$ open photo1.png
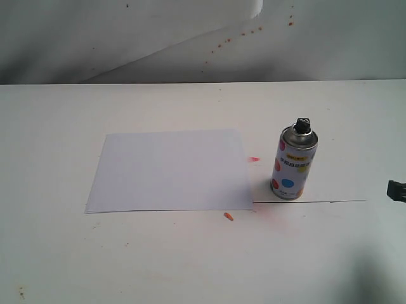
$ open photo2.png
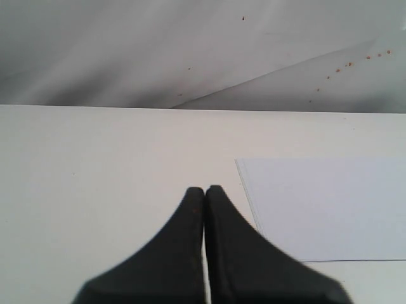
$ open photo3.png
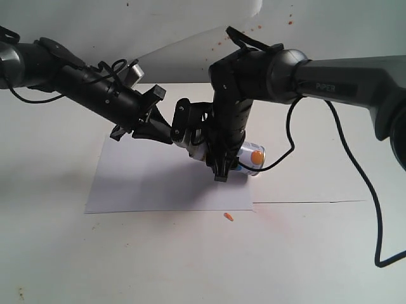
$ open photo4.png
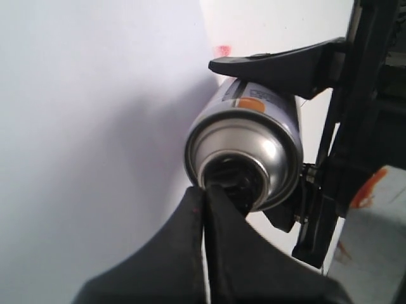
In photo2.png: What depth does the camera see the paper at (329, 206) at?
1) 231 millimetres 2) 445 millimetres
2
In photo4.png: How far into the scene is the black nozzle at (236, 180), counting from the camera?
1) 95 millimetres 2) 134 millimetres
2
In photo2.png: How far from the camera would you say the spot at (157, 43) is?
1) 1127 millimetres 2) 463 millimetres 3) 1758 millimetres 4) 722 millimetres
4
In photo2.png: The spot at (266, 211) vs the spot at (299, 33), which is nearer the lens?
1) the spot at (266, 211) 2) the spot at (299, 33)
1
